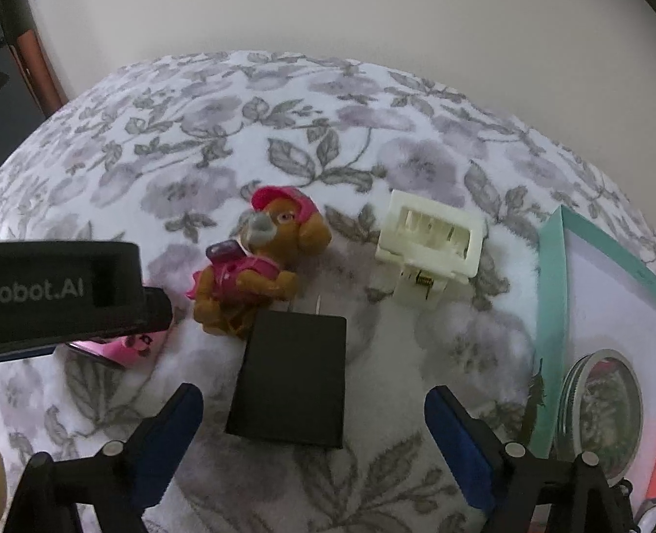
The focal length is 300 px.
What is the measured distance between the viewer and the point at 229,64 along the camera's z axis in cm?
33.9

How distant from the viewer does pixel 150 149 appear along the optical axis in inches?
8.89

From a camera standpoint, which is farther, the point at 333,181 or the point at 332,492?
the point at 333,181

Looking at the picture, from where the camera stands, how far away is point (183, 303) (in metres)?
0.145

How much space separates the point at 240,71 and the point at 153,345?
1.136 ft

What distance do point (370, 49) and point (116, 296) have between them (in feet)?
1.366

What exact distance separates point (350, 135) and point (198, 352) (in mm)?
190

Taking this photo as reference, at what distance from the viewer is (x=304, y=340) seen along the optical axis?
0.109 meters

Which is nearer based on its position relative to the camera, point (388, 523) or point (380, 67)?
point (388, 523)

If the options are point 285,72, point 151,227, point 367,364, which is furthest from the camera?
point 285,72

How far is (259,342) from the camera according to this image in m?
0.108

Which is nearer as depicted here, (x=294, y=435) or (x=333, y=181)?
(x=294, y=435)

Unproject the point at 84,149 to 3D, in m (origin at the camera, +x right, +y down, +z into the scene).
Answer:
(-0.283, -0.152, 0.248)

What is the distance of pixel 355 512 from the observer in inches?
3.68

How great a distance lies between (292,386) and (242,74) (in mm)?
365

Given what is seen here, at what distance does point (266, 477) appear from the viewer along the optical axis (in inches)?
3.98

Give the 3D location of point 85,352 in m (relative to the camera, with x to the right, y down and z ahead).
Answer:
(-0.125, 0.041, 0.112)

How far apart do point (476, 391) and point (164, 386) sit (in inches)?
5.95

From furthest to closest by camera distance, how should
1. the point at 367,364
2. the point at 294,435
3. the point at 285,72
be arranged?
the point at 285,72 → the point at 367,364 → the point at 294,435

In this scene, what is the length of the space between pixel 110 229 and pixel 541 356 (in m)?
0.282

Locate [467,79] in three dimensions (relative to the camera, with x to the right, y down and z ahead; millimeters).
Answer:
(174, -237, 291)

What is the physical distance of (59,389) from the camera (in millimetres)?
112

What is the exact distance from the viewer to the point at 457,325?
0.460 ft
